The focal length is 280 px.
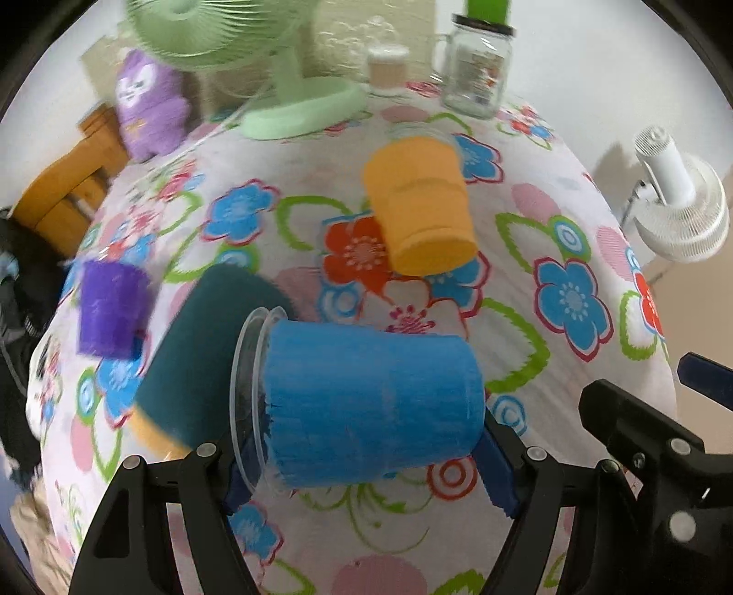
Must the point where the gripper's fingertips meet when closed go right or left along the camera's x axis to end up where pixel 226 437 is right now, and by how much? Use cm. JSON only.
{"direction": "left", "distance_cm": 4.7}

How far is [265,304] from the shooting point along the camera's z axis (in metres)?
0.135

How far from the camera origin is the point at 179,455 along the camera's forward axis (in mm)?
100

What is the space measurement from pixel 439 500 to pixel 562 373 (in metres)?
0.115

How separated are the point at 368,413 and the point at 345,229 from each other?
0.160 metres

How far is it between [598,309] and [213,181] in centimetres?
39.1

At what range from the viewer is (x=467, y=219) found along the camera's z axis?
14.8 cm

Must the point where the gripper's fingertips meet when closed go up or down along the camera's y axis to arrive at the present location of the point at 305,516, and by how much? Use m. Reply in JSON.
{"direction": "down", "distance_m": 0.080}

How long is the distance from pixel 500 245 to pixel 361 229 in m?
0.107

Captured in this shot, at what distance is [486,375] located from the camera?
6.25 inches

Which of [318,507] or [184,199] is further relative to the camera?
[184,199]

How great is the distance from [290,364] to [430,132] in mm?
161

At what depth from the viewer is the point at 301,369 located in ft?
0.261

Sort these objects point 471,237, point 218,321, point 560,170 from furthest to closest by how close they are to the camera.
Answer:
1. point 560,170
2. point 471,237
3. point 218,321

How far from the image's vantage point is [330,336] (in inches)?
3.57

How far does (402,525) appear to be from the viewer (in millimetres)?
128

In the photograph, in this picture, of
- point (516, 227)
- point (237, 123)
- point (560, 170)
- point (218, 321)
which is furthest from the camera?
point (237, 123)

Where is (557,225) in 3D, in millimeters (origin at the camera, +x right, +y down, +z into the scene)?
(170, -85, 202)

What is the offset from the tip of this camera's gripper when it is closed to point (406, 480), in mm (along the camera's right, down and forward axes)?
(21, 56, 8)

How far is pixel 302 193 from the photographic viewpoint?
225mm

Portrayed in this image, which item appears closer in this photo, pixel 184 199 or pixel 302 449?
pixel 302 449

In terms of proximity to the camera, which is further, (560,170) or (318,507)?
(560,170)

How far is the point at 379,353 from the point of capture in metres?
0.088

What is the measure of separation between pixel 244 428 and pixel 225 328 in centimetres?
6.4

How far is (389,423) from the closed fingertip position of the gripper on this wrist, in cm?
5.2

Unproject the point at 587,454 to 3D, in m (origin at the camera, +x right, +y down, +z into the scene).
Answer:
(0.148, 0.092, 0.131)

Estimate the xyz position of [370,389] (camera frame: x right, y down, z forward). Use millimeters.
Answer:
(0, 20, 80)
